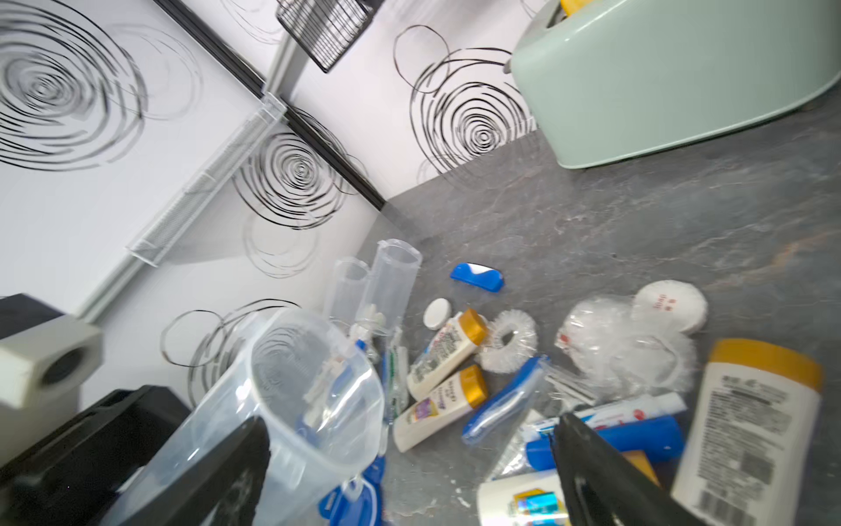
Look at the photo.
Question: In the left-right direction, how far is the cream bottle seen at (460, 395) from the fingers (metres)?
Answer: About 0.048 metres to the right, I think.

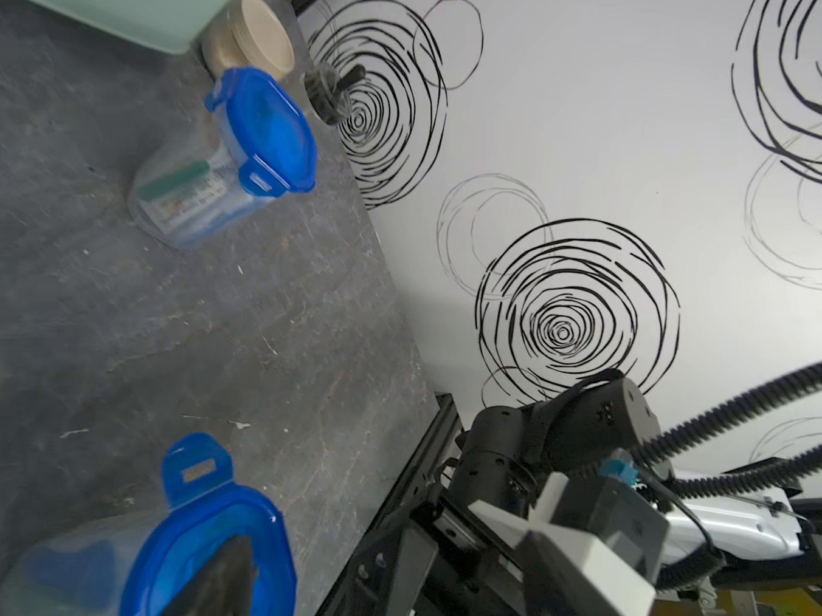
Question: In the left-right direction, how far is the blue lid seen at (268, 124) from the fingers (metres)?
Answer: About 0.083 metres to the left, I think.

